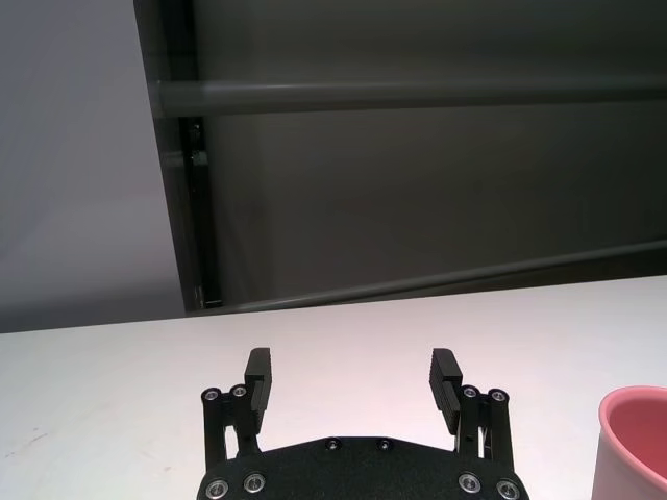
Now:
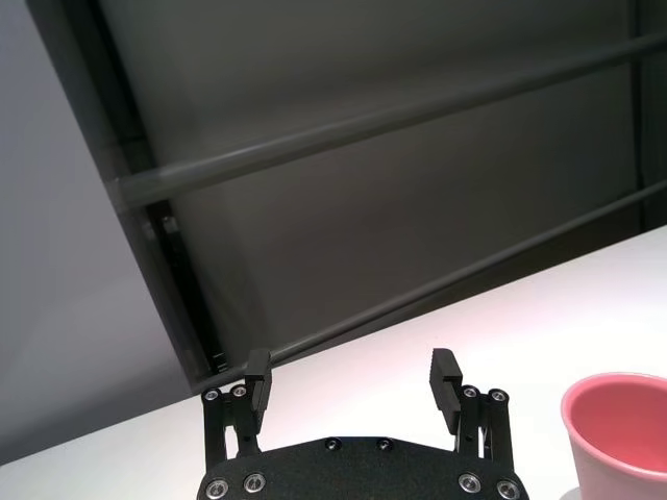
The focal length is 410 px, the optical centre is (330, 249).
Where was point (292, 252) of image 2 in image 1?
[314, 208]
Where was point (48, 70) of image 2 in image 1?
out of view
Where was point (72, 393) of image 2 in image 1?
[69, 284]
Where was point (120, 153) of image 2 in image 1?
[166, 62]
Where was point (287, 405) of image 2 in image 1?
[281, 348]
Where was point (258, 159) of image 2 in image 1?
[307, 99]
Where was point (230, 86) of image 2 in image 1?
[293, 20]
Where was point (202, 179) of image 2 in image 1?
[245, 105]
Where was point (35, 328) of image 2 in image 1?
[46, 210]
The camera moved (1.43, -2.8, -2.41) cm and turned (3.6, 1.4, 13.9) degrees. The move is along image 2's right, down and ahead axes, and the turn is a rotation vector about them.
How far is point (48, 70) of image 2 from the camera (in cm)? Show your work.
In image 1: out of view, so can't triangulate
Estimated depth ≈ 41.0 cm
